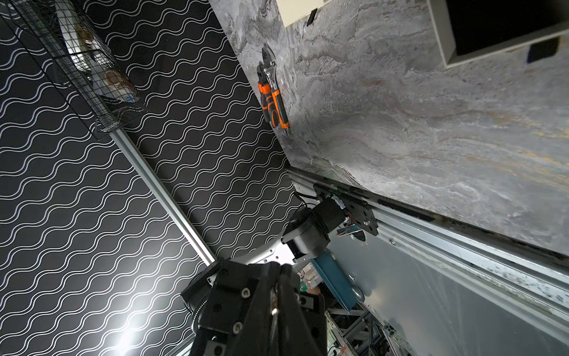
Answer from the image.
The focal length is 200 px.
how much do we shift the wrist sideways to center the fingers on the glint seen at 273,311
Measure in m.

left: 0.001 m

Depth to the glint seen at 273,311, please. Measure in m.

0.068 m

